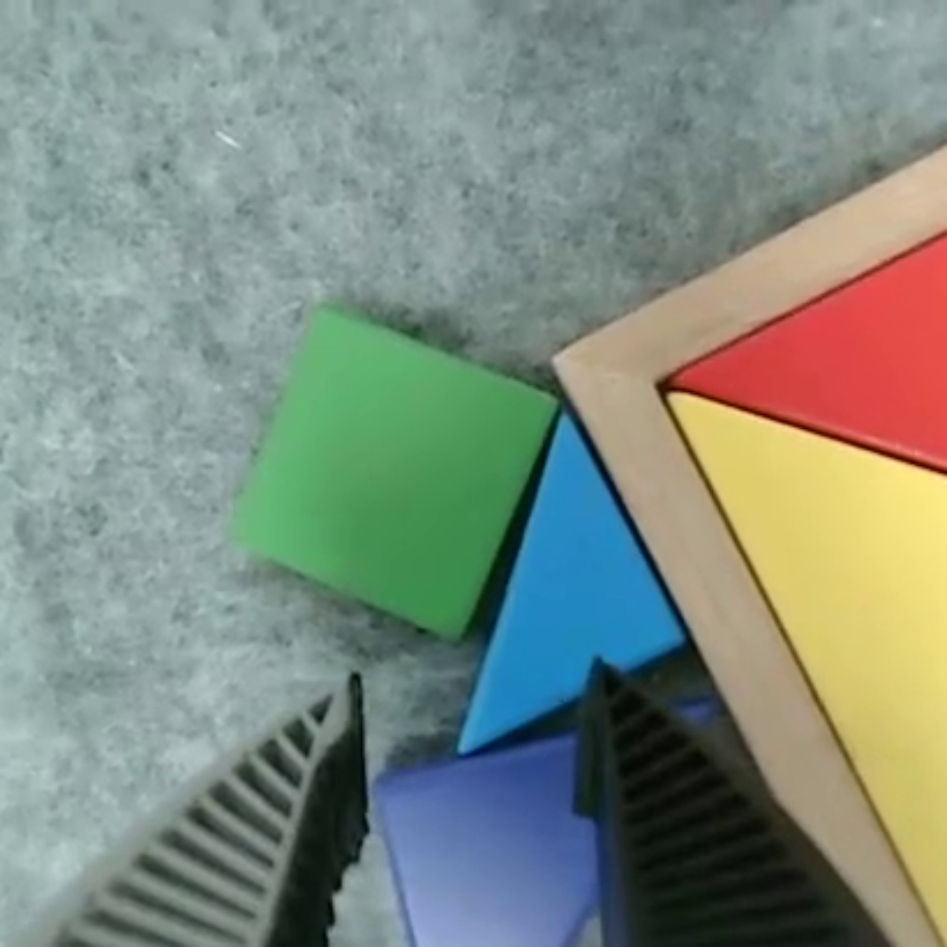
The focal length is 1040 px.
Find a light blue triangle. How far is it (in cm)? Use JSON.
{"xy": [571, 580], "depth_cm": 14.1}
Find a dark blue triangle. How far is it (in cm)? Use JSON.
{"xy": [490, 888], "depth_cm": 14.0}
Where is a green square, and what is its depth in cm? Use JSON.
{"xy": [393, 470], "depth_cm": 14.2}
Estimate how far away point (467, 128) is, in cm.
15.2
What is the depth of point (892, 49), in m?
0.146
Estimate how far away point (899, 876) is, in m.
0.137
